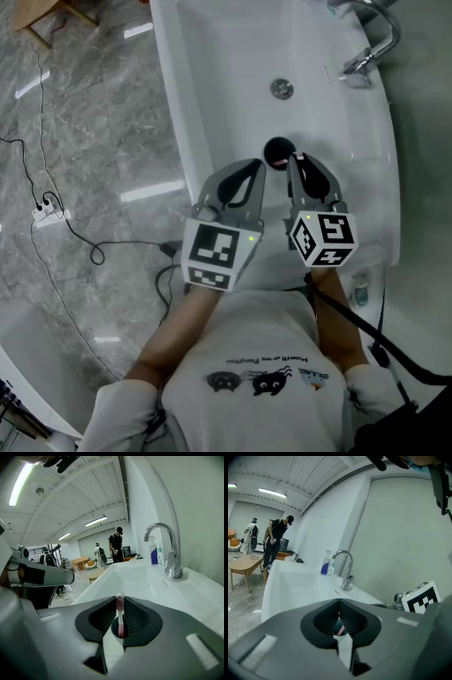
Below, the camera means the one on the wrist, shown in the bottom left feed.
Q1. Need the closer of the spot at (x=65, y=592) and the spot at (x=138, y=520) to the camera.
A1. spot at (x=138, y=520)

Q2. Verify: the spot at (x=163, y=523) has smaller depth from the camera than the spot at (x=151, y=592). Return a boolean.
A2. True

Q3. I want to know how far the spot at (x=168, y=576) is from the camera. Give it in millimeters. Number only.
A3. 254

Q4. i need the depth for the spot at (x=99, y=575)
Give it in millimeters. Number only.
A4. 1698

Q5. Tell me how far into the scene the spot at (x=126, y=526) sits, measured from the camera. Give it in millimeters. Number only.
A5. 3877

